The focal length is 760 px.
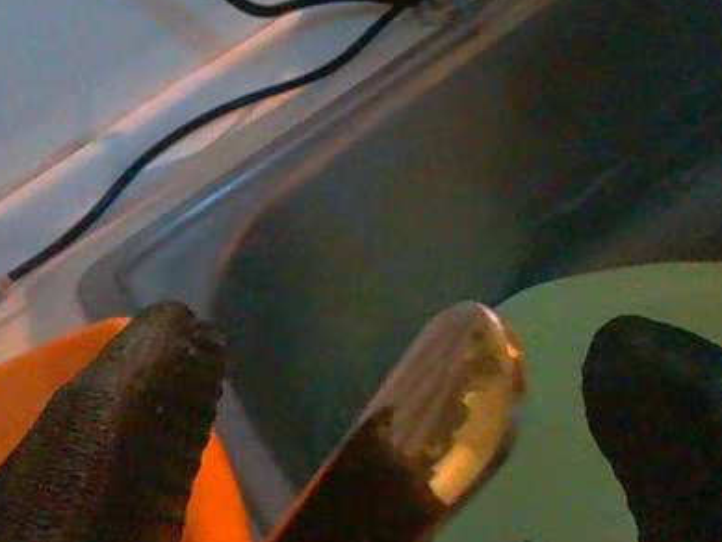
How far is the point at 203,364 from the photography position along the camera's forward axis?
9.6 centimetres

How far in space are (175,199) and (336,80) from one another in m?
0.117

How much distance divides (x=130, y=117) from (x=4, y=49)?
73 mm

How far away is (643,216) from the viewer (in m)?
0.477

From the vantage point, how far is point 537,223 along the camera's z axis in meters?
0.455

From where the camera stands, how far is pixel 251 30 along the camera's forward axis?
1.399 feet

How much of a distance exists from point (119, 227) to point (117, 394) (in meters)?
0.350

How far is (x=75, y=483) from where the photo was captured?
0.066 m

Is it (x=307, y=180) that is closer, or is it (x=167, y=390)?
(x=167, y=390)

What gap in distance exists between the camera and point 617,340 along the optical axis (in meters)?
0.096

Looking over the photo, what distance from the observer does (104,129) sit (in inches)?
16.36

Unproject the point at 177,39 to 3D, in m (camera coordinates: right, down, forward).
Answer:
(-0.102, -0.127, 0.414)

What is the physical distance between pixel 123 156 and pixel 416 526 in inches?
15.16

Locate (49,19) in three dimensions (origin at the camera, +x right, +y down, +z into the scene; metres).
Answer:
(-0.157, -0.126, 0.376)

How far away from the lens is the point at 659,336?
91 mm

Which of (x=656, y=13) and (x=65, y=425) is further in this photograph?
(x=656, y=13)

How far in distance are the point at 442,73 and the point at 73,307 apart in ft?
0.737

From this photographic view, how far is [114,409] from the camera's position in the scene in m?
0.074

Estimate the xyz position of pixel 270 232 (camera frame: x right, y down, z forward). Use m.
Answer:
(-0.044, -0.018, 0.366)

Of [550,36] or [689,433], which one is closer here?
[689,433]

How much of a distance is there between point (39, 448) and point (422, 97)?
1.161 feet
